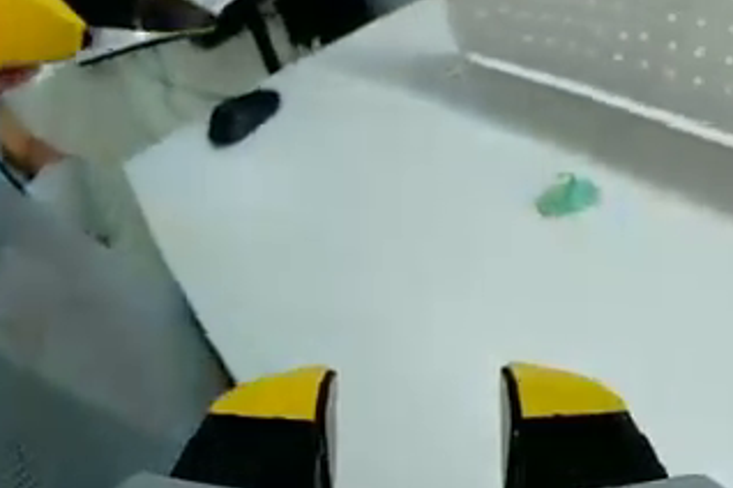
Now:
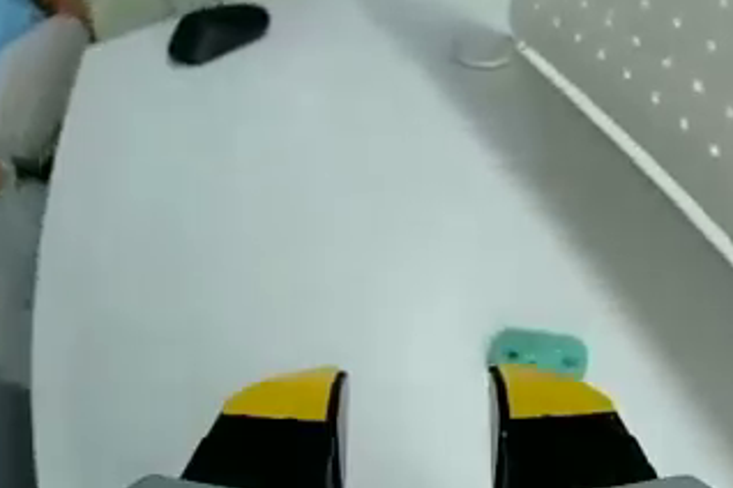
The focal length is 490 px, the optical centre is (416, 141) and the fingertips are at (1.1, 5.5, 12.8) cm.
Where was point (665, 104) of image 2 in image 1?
[624, 57]
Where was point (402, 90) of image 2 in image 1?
[407, 108]
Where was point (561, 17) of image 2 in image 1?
[502, 25]
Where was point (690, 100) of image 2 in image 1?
[637, 47]
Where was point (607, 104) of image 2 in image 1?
[569, 72]
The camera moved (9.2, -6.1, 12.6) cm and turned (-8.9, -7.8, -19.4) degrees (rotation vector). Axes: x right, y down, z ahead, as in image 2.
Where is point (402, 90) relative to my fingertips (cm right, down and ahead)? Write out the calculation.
In image 1: (407, 108)
Lens distortion: small
With the camera's turn undone = (407, 108) rotated by (8.9, 7.8, 19.4) degrees = (498, 41)
Disparity in x = 498 − 402 = 96 px
Pixels from centre = 498 − 416 = 82 px
Depth = (focal length × move right − pixels from centre × move ahead) / disparity = (490 × 9.2 − 82 × 12.6) / 96 = (4508 − 1033.2) / 96 = 3474.8 / 96 = 36.2 cm
Right of the camera = (x − centre x) × depth / focal length = (402 − 416) × 36.2 / 490 = -1.0 cm
Down from the camera = (y − centre y) × depth / focal length = (90 − 141) × 36.2 / 490 = -3.8 cm
Offset = (right, down, depth) − fingertips = (-1.0, -3.8, 36.2) − (1.1, 5.5, 12.8) = (-2.1, -9.3, 23.4) cm
Between the fingers? no
